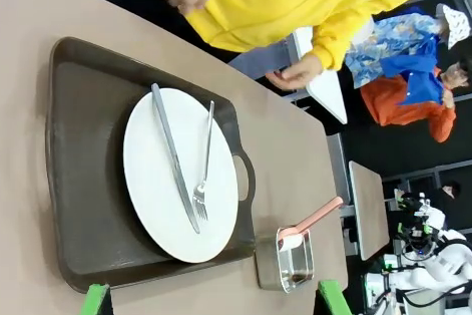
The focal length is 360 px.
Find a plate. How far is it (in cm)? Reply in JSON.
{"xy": [152, 188], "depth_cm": 46.7}
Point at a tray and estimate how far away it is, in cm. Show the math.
Pixel: (96, 84)
Edge pixels: (137, 61), (163, 276)
Apparent size = sqrt((163 - 137)**2 + (276 - 61)**2) = 217 px
Actual size ~ 28.1 cm
Distance from the camera = focal length * actual size / apparent size = 360 * 28.1 / 217 = 46.6 cm
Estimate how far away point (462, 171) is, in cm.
353.2
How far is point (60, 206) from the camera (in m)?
0.364
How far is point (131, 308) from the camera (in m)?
0.420
